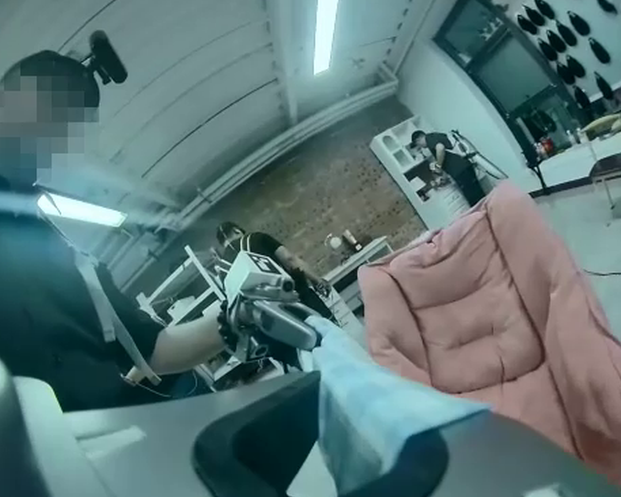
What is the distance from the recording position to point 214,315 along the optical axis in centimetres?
32.0

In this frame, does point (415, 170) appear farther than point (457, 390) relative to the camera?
Yes

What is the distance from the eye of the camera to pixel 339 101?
282.3 centimetres

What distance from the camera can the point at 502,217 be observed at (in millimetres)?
442

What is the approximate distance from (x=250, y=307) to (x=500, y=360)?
0.674 meters

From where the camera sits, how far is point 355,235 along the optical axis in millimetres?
2853

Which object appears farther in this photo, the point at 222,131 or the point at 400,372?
the point at 222,131

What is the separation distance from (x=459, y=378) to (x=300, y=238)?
2.545 metres

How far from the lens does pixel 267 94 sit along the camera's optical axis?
2162mm

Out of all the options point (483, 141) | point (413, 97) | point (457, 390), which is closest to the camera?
point (457, 390)

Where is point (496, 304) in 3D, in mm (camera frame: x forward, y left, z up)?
(439, -539, -152)

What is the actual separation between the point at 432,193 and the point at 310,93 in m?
2.158

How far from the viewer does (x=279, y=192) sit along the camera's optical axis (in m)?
2.923

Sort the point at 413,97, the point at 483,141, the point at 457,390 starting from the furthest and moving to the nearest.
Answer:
the point at 413,97, the point at 483,141, the point at 457,390

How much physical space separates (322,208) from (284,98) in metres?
1.518

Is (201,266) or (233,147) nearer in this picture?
(201,266)

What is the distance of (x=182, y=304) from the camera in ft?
7.462

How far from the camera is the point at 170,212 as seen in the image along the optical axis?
2506mm

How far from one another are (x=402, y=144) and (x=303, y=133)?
140.3cm

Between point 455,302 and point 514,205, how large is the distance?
1.138 feet

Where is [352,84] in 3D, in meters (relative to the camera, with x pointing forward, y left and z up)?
(2.672, -0.579, 2.512)

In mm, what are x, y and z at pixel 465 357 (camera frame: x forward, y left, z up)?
(471, -476, -331)

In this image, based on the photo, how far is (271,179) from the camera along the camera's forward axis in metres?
2.940
